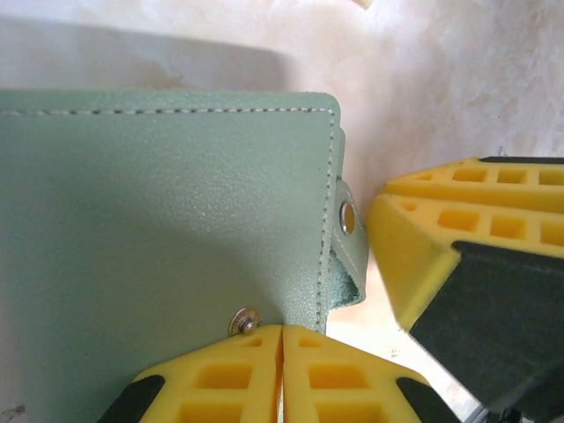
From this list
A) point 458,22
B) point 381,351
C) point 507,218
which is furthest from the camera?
point 381,351

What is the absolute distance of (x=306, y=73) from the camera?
0.312 feet

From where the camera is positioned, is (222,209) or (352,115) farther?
(352,115)

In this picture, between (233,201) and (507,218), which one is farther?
(507,218)

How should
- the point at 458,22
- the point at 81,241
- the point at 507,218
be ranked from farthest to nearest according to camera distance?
the point at 458,22 > the point at 507,218 > the point at 81,241

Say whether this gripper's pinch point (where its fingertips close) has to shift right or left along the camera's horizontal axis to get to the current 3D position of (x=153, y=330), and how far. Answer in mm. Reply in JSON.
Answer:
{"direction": "left", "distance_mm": 24}

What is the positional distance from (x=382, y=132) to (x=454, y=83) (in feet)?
0.165

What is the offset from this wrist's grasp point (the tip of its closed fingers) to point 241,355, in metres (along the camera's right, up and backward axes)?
(-0.008, 0.005, 0.021)

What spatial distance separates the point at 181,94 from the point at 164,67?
0.062ft

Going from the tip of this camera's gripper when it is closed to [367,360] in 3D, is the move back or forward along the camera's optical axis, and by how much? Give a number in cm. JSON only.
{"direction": "back", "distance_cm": 2.3}

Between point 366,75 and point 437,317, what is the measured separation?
0.076m

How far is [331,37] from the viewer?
97 millimetres

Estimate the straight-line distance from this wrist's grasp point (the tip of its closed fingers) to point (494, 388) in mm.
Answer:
63

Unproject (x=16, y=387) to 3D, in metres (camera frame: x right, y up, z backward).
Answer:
(-0.052, -0.034, -0.068)

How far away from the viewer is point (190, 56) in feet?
0.245

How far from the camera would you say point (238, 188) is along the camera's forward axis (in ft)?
0.227

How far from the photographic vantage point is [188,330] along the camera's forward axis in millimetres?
72

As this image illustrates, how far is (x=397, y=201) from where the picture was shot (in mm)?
112

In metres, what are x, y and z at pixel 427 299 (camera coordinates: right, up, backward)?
(0.042, -0.024, -0.096)

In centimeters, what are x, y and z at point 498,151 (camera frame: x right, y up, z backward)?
(12.2, 3.5, -18.8)

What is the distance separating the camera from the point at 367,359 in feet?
0.232

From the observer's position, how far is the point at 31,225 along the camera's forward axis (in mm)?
51

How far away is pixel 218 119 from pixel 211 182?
1.2 cm

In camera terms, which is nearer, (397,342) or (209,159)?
(209,159)

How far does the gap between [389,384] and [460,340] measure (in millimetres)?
47

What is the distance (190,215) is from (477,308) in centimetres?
7.5

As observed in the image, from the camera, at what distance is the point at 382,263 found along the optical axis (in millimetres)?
115
